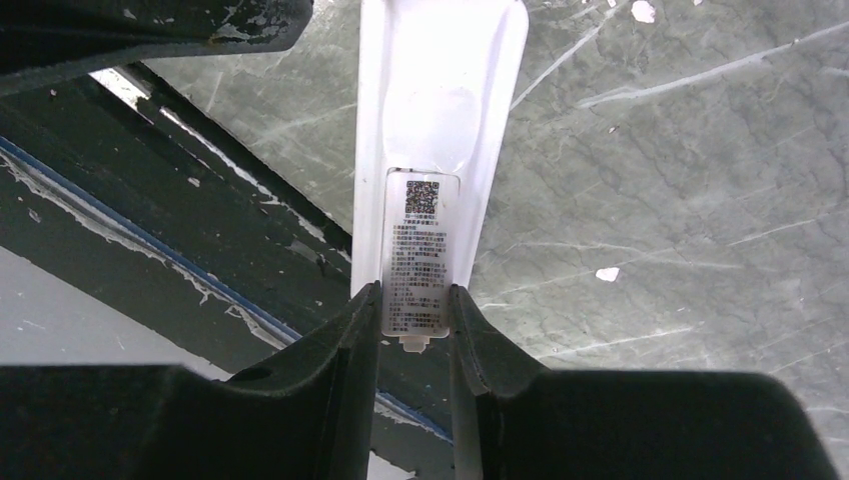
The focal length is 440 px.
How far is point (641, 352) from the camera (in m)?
0.223
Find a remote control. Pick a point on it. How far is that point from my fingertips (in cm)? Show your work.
Where the fingertips would meet: at (415, 292), depth ≈ 14.9 cm
Remote control: at (418, 255), depth ≈ 14.6 cm
Ahead = object depth - fingertip depth = 14.6 - 14.9 = -0.3 cm
Right of the fingertips ≈ 0.1 cm
Down from the fingertips ≈ -1.3 cm
Distance = sqrt(ahead^2 + right^2 + down^2) = sqrt((-0.3)^2 + 0.1^2 + (-1.3)^2) = 1.3 cm
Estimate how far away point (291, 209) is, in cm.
18.2
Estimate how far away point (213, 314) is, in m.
0.215
